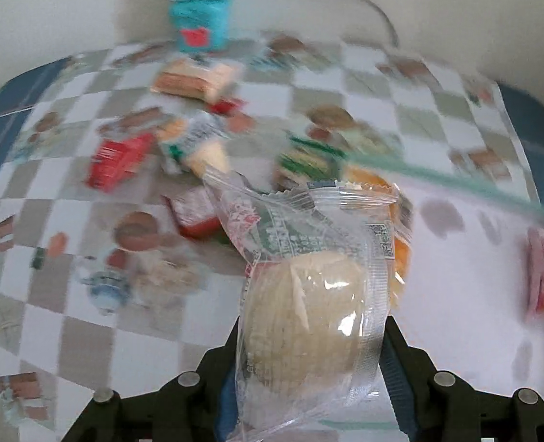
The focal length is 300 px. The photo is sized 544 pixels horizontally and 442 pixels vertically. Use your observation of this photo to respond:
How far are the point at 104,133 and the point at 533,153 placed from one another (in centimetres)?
61.5

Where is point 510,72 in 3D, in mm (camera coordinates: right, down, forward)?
(433, -302, 375)

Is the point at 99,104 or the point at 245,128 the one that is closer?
the point at 245,128

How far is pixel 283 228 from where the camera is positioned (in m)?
0.106

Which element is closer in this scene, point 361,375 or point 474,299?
point 361,375

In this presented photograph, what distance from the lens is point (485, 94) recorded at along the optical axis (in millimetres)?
364

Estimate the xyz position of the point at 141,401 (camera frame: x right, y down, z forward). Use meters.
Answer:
(-0.040, 0.051, 0.069)

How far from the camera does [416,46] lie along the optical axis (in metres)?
0.399

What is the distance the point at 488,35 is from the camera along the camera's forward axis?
0.331 m

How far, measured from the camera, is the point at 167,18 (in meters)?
0.397

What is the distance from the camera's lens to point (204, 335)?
0.223 metres

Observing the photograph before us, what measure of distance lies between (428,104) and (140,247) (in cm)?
39.0

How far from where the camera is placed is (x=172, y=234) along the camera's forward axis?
0.862 ft

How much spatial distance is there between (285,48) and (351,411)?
458 mm

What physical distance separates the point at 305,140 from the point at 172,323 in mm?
215

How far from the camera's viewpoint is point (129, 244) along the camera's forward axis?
0.259 m

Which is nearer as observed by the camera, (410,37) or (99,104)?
(99,104)

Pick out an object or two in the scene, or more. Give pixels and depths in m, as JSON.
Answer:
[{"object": "checked tablecloth", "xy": [73, 312], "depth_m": 0.230}, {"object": "orange-and-white packet", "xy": [196, 80], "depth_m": 0.313}, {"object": "orange packet", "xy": [401, 249], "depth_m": 0.212}, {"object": "red packet", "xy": [119, 160], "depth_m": 0.250}, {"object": "round pale pastry", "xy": [310, 321], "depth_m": 0.090}, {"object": "green packet", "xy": [310, 160], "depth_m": 0.272}]
